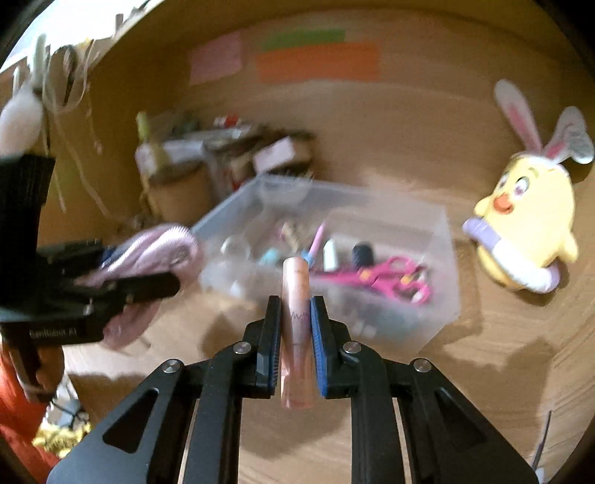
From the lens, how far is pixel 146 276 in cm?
12.7

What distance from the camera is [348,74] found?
0.884 feet

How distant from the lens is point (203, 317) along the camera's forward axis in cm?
23.6

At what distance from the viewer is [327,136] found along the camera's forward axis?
353 mm

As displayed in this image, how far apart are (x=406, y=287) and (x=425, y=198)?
204 mm

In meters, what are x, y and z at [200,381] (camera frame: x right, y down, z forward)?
(-0.032, 0.047, 0.065)

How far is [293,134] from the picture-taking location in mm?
335

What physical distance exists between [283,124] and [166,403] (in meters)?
0.418

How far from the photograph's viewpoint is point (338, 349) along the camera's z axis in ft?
0.262

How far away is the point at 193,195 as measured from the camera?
0.302 m

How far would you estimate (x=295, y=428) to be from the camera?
142 mm

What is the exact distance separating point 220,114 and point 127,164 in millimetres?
234

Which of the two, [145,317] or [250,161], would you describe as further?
[250,161]

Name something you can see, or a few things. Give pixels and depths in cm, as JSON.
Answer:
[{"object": "pink lip gloss tube", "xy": [296, 294], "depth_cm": 11.9}, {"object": "box", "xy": [439, 268], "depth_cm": 19.9}]

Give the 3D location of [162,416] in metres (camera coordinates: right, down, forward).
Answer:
(-0.037, 0.048, 0.044)

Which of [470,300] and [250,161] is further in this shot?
[250,161]

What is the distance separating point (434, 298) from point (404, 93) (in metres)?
0.282

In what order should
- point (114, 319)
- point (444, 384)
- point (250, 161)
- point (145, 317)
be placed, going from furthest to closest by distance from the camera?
1. point (250, 161)
2. point (145, 317)
3. point (114, 319)
4. point (444, 384)
